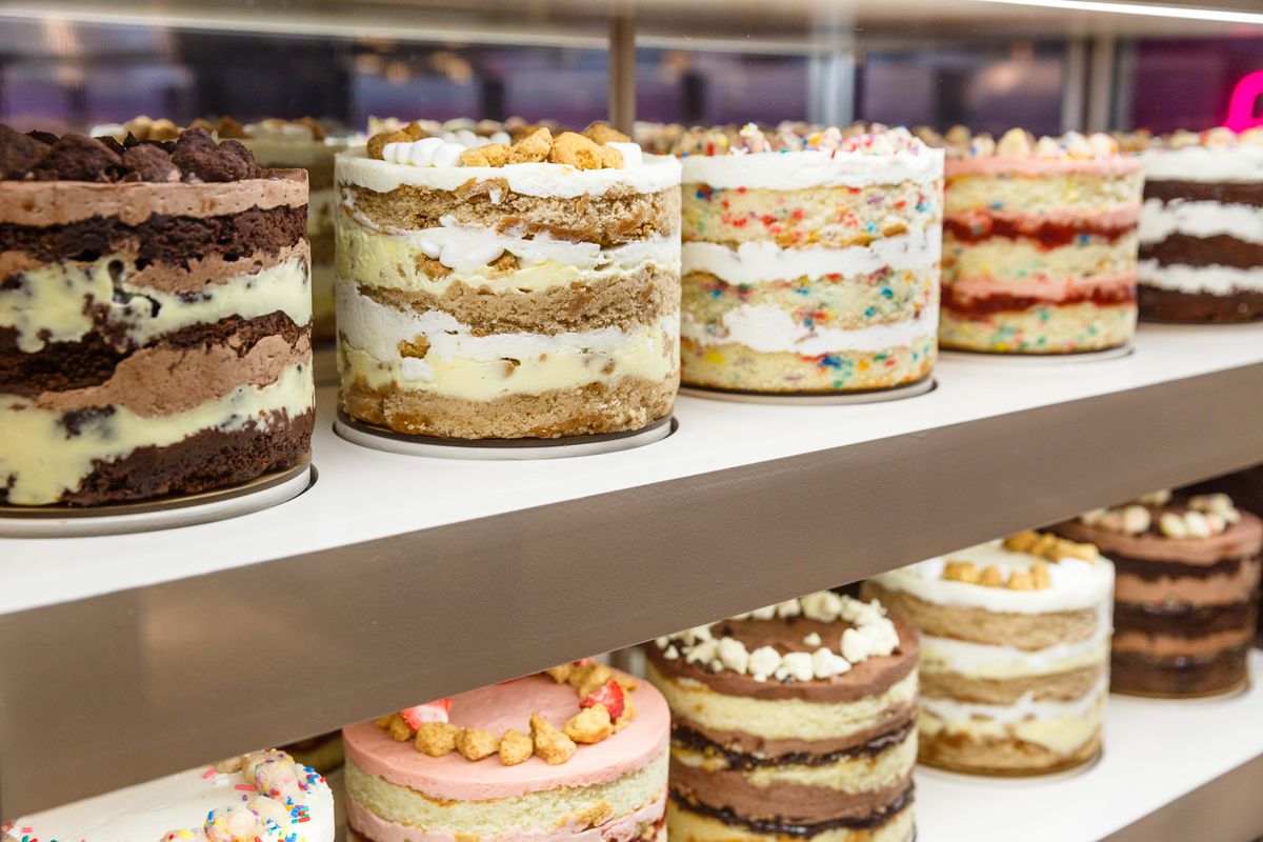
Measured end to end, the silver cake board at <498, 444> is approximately 158 mm.
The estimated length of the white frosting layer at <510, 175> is 155 mm.
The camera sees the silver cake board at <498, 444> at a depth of 925 mm.
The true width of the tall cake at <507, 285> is 156 mm.
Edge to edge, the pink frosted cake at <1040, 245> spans 124 mm.
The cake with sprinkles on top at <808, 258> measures 137 mm across.
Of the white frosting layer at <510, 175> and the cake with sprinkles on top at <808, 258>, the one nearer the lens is the white frosting layer.
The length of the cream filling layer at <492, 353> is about 157 mm.
